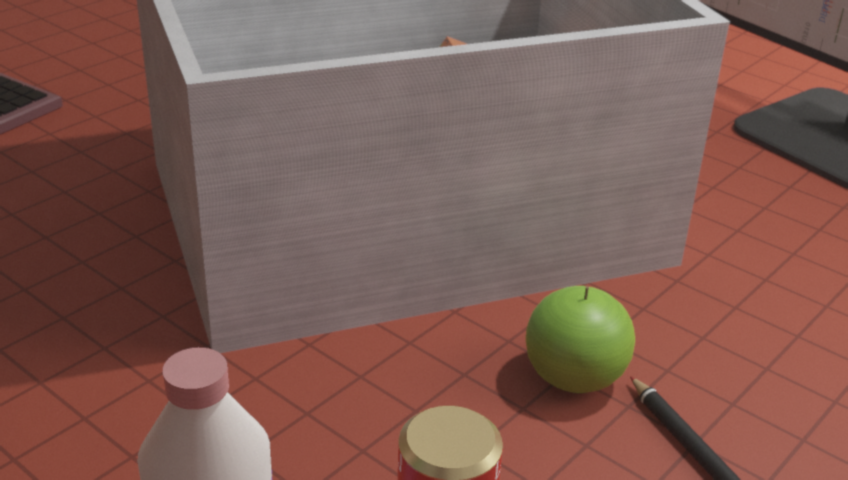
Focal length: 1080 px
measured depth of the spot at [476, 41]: 106.9 centimeters
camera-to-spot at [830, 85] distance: 123.7 centimeters
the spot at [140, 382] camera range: 77.2 centimeters
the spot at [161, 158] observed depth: 96.4 centimeters
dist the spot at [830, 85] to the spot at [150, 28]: 78.3 centimeters
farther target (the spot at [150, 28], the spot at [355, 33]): The spot at [355, 33]
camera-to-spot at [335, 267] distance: 79.6 centimeters
